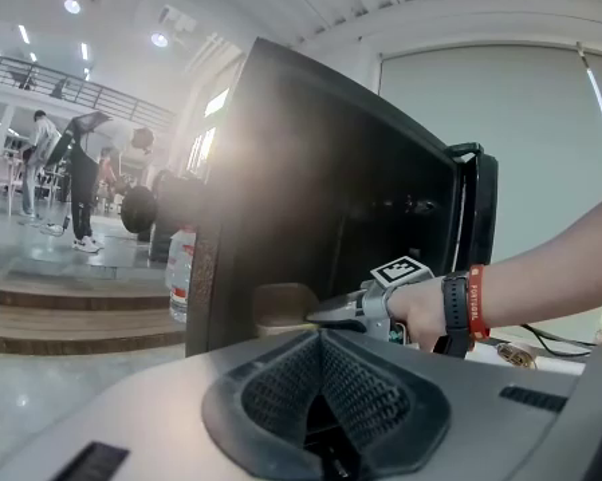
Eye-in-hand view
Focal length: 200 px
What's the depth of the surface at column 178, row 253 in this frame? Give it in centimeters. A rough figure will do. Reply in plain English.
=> Close to 154 cm.
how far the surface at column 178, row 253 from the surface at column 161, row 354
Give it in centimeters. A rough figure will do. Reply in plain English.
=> About 77 cm, straight-line.
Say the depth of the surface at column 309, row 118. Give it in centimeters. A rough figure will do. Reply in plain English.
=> Approximately 22 cm.
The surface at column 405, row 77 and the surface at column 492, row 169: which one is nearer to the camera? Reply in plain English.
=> The surface at column 492, row 169 sits closer.
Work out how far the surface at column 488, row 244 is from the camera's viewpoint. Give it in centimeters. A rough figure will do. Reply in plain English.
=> Roughly 27 cm.
